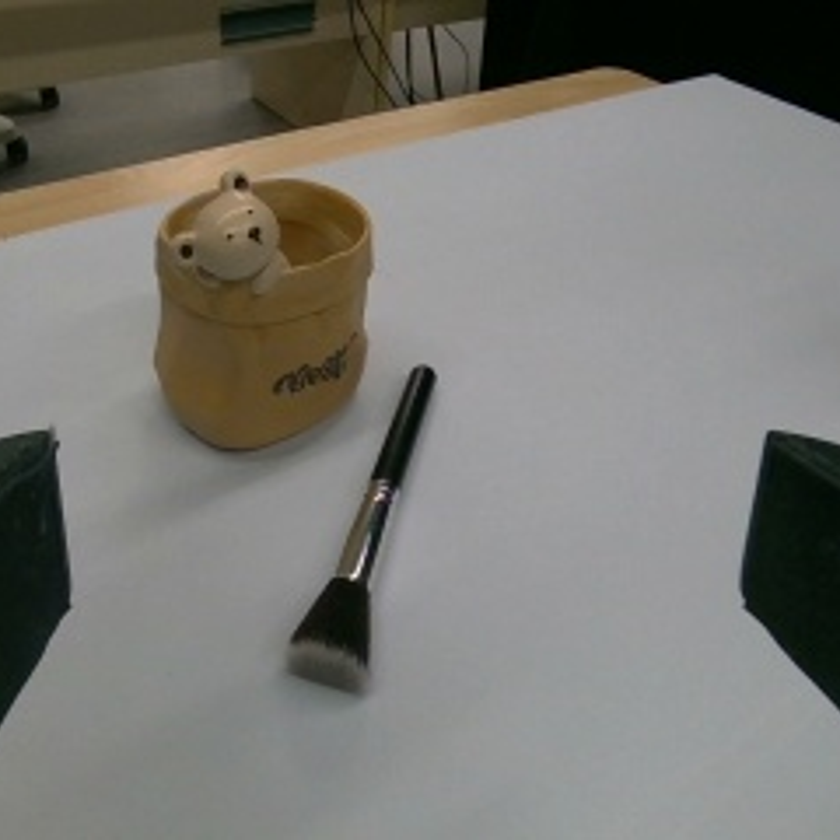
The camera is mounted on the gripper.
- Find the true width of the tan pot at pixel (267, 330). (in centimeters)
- approx. 7.2 cm
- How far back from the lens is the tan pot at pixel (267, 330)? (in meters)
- approx. 0.260 m
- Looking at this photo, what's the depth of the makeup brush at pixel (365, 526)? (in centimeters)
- approx. 25.8 cm
